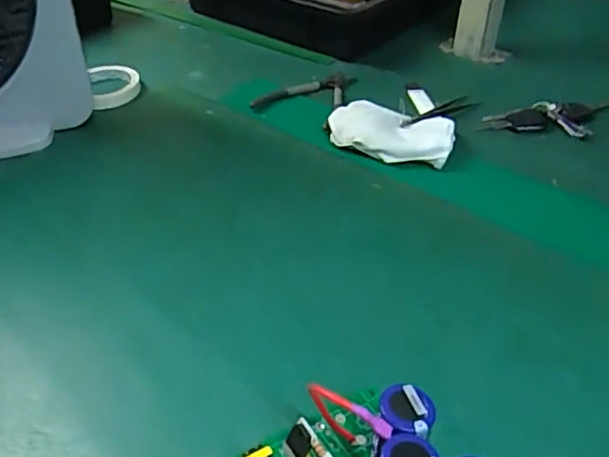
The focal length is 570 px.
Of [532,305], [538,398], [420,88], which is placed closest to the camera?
[538,398]

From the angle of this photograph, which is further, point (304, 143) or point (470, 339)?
point (304, 143)

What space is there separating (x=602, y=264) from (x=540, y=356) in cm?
12.2

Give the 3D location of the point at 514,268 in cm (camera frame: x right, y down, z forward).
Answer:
(16.6, 3.1, 49.7)

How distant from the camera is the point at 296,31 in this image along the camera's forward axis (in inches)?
31.60

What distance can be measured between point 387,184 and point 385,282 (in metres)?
0.129

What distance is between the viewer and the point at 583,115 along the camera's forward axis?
680mm

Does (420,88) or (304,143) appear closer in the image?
(304,143)

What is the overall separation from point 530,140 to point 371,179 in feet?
0.626

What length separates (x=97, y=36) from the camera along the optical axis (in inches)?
32.49

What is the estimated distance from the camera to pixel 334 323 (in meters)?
0.458

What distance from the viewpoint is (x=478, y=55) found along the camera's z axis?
0.802 meters

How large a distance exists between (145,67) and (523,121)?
0.479 meters

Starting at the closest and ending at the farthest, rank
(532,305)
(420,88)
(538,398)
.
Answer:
(538,398)
(532,305)
(420,88)

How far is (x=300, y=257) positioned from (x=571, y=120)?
35.5 cm

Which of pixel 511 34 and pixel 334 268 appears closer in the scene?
pixel 334 268

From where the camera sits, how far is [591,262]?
0.513m

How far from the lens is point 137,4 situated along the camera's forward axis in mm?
908

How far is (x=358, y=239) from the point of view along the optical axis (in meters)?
0.526

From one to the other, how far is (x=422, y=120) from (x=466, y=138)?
0.049 m

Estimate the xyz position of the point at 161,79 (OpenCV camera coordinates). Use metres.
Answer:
(-0.192, -0.200, 0.744)

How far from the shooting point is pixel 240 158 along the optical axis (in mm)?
627

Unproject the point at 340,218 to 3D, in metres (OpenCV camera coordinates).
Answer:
(0.031, -0.010, 0.544)
